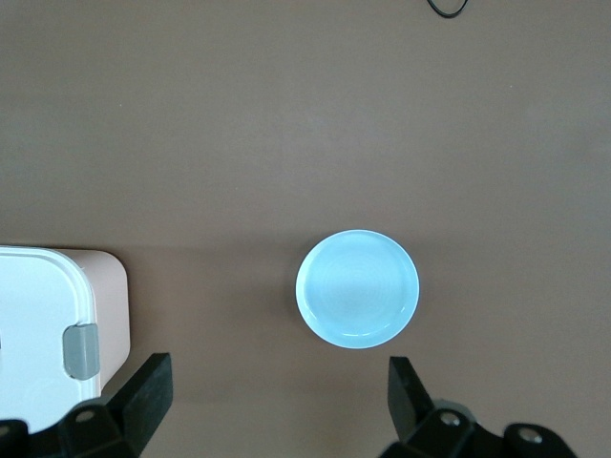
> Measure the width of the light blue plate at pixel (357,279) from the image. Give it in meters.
That'd be about 0.184 meters.
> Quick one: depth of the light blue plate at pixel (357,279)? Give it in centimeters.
Estimated at 56.6 centimeters.
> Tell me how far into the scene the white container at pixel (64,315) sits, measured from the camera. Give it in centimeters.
That's 42.6 centimeters.
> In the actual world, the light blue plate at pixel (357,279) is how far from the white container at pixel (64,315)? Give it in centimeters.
approx 38.7 centimeters
